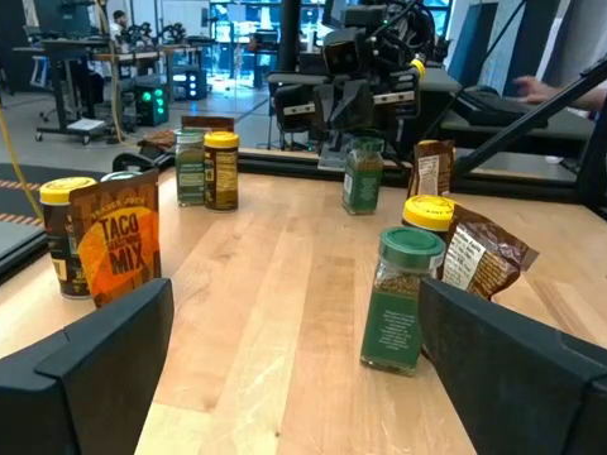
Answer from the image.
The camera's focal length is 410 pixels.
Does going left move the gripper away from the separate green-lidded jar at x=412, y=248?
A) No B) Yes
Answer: B)
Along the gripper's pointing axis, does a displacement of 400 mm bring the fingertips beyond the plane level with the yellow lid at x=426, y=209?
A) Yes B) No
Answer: A)
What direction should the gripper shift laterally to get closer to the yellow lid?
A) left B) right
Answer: B)
